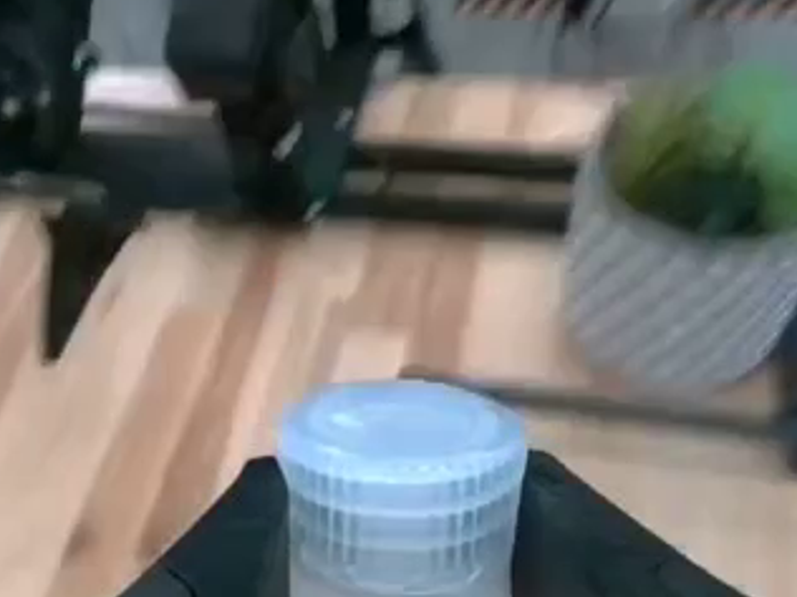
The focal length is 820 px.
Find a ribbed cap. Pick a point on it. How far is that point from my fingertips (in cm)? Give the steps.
Where the fingertips would meet: at (372, 499), depth ≈ 10.9 cm
Ribbed cap: at (402, 452), depth ≈ 9.2 cm
Forward = object depth - fingertip depth = 9.2 - 10.9 = -1.7 cm
Right of the fingertips ≈ 0.2 cm
Down from the fingertips ≈ -0.8 cm
Total distance = √(forward² + right² + down²) = √((-1.7)² + 0.2² + (-0.8)²) = 1.9 cm
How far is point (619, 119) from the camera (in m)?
0.443
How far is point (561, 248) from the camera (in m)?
0.599
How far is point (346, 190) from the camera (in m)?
0.647
